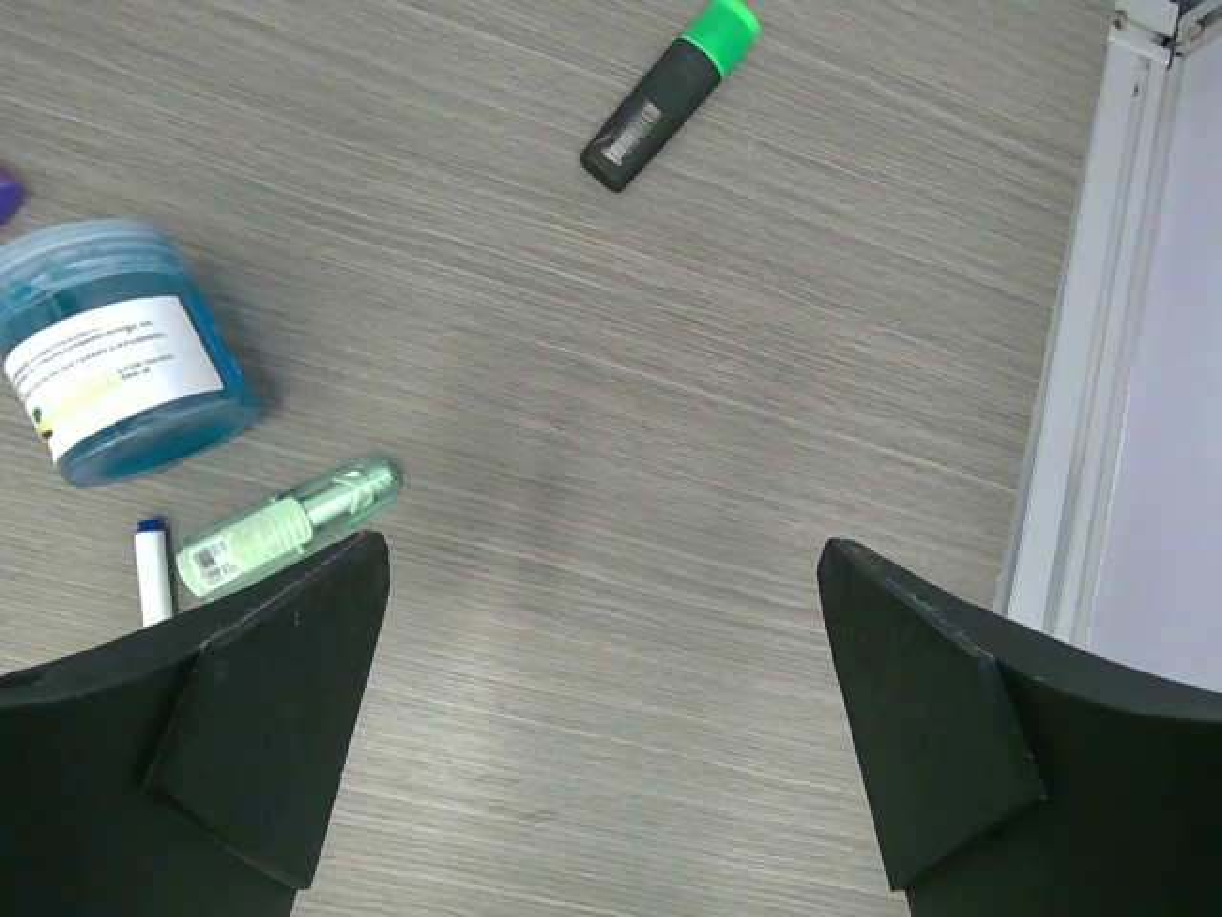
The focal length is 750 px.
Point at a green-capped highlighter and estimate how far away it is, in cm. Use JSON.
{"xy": [715, 42], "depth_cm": 33.6}
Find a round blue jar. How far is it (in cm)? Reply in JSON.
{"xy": [125, 381], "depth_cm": 23.4}
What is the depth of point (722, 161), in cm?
35.0
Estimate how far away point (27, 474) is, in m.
0.280
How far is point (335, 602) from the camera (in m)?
0.120
